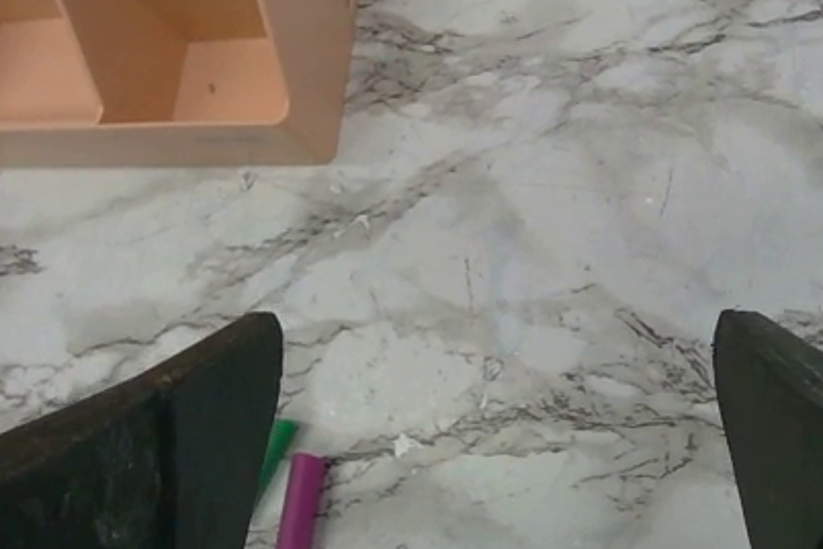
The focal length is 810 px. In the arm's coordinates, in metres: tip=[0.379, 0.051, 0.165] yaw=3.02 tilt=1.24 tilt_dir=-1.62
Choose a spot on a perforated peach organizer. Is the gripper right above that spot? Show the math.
Perforated peach organizer: pixel (76, 17)
Spot straight below the gripper: (599, 419)
Offset right in the image: about -0.184 m
Offset up in the image: about 0.147 m
Image right, in the arm's axes = (cos(yaw), sin(yaw)) = (cos(3.02), sin(3.02)) = (-0.993, 0.121)
Image up, in the arm's axes = (-sin(yaw), cos(yaw)) = (-0.121, -0.993)
Move = offset right * image right + offset up * image up = -0.184 * (-0.993, 0.121) + 0.147 * (-0.121, -0.993) = (0.165, -0.168) m
Target = tip + move = (0.379, 0.051) + (0.165, -0.168) = (0.544, -0.117) m
Length of the move = sqrt(0.165^2 + (-0.168)^2) = 0.235 m
Lined up (within 0.02 m)? 0.235 >= 0.02, so no
